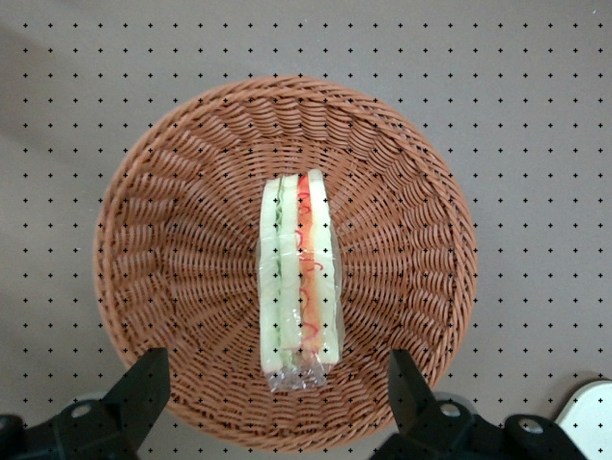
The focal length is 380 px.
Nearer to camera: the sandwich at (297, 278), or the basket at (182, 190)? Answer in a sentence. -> The sandwich is in front.
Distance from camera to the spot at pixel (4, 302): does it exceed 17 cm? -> Yes
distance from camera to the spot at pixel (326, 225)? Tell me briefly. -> Roughly 24.1 cm.
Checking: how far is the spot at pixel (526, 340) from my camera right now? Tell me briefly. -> Around 33.9 cm.
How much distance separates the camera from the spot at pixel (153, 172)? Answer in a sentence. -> I'd say 29.0 cm.
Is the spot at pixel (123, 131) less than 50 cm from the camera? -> Yes
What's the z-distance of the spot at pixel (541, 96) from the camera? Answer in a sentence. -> That's 31.2 cm.
